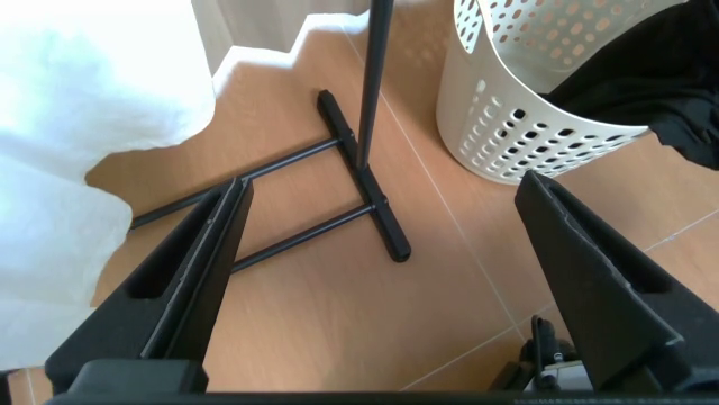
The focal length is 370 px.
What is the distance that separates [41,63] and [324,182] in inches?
21.33

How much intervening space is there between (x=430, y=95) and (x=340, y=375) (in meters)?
0.64

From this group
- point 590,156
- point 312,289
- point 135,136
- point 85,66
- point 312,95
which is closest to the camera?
point 85,66

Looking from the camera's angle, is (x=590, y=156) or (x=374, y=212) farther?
(x=374, y=212)

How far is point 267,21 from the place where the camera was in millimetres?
817

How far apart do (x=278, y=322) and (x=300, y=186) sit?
0.28 m

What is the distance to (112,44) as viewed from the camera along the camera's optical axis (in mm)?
315

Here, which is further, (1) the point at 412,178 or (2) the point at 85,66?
(1) the point at 412,178

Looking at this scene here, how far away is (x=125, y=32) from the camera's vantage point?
31.6 centimetres

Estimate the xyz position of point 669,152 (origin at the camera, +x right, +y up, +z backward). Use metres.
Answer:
(0.724, 0.116, -0.844)

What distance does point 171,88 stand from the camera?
37.4cm

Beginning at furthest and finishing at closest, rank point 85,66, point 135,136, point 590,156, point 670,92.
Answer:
point 590,156 → point 670,92 → point 135,136 → point 85,66

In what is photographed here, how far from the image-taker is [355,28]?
3.047 feet

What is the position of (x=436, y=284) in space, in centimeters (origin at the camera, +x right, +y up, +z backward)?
(16.0, -16.2, -73.8)

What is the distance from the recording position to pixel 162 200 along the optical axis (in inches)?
30.41

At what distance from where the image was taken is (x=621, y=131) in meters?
0.49

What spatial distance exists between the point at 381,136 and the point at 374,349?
44.9cm

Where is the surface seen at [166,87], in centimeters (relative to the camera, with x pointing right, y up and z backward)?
(-19.1, 11.7, -37.0)

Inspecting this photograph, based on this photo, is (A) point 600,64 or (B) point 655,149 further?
(B) point 655,149

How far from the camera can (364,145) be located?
654 millimetres

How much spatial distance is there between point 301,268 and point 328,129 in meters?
0.32

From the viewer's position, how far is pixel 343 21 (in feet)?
3.04

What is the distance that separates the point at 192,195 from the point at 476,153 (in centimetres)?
57.8
